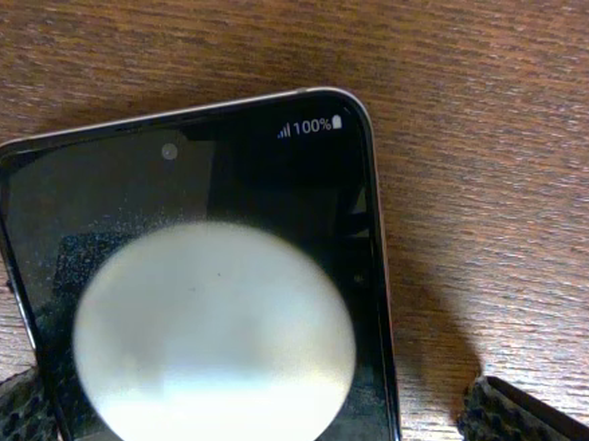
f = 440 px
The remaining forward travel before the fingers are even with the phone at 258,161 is 11 millimeters.
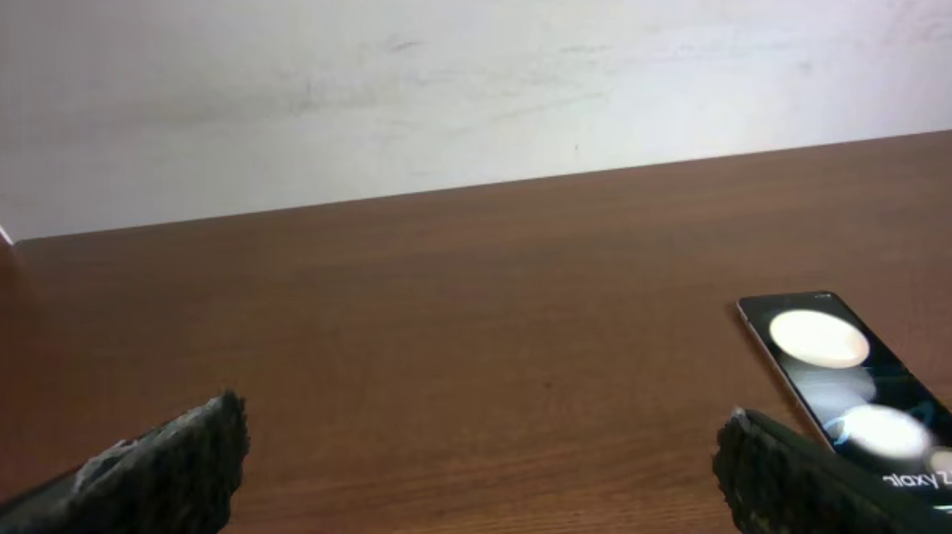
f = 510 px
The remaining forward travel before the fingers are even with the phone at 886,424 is 135 millimeters.
